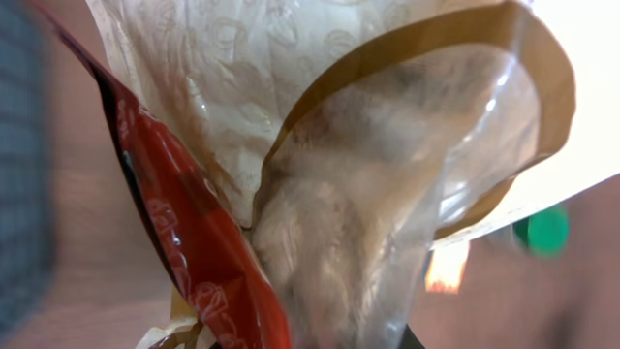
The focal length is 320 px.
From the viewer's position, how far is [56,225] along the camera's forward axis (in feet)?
1.213

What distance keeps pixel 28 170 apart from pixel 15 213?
4.8cm

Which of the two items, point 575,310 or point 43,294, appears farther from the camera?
point 575,310

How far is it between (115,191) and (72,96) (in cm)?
12.3

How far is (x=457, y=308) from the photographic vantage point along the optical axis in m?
0.488

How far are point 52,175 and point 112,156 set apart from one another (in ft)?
0.225

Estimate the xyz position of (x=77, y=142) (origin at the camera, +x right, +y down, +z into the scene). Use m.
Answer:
(-0.281, -0.040, 0.373)

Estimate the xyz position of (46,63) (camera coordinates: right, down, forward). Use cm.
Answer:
(-31.1, -13.1, 36.5)

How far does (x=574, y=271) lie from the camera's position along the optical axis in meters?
0.534

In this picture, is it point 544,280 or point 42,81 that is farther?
point 544,280

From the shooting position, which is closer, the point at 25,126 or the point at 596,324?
the point at 25,126

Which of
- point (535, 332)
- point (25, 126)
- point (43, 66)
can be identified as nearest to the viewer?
point (25, 126)

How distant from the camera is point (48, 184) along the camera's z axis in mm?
365

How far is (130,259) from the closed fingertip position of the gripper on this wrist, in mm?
376

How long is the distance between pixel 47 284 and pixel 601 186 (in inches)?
33.06

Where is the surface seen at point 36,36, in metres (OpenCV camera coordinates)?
(-0.319, -0.161, 0.362)

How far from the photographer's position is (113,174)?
382mm

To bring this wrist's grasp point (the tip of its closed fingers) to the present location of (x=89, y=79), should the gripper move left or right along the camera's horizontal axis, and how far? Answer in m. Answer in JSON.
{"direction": "left", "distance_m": 0.266}

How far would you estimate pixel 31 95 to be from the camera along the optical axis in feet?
1.142

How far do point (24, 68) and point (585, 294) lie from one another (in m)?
0.879

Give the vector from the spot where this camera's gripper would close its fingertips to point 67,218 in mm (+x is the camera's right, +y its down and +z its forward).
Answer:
(-291, 18, 277)

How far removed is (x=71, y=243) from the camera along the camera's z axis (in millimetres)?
374

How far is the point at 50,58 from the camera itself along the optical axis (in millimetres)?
366

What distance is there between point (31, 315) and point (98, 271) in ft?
0.276

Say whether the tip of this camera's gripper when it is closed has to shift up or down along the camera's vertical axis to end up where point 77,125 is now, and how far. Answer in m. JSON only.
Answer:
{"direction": "up", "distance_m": 0.094}

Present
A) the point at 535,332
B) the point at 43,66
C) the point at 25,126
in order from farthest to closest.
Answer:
the point at 535,332, the point at 43,66, the point at 25,126

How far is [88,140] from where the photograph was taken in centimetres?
37.6
